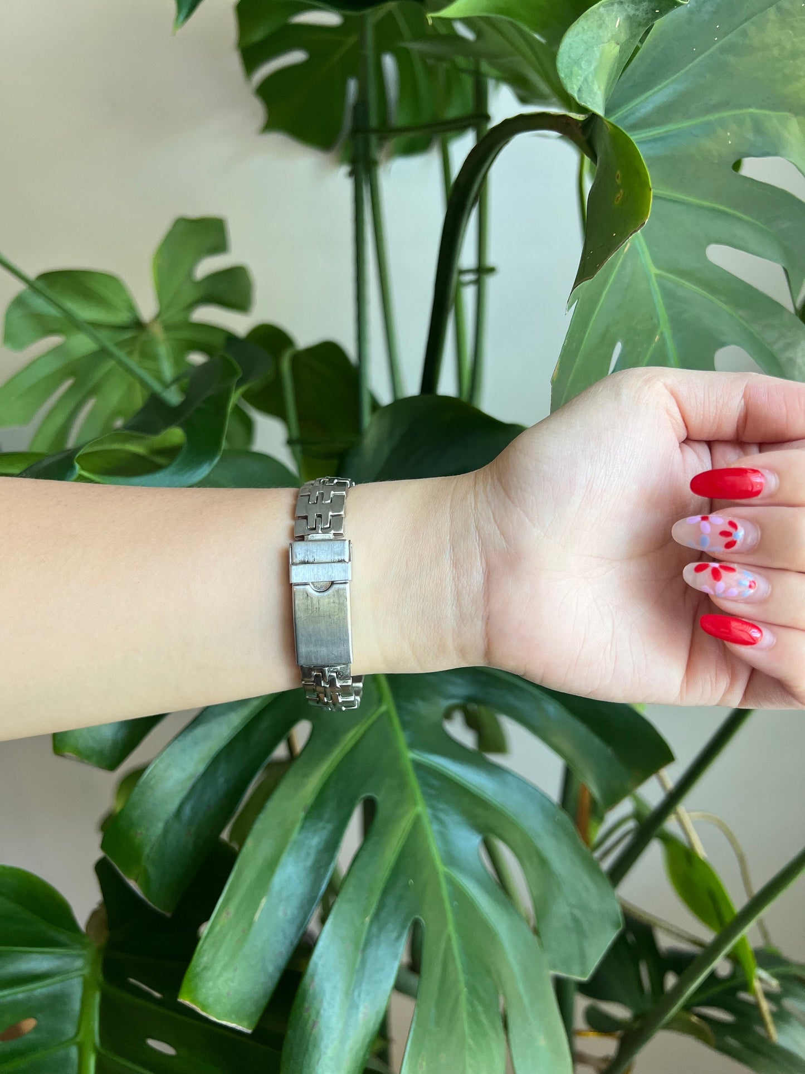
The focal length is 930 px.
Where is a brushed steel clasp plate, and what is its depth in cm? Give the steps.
Position in the image: (321, 602)
Endpoints: (319, 540), (323, 666)
Apparent span = √((323 - 319)² + (666 - 540)²) = 126 px
Real span ≈ 3.3 cm
Distance = focal length × real span / apparent span = 930 × 3.3 / 126 = 24.4 cm
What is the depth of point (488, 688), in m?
0.31
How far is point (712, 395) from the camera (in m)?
0.24
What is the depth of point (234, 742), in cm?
28.8
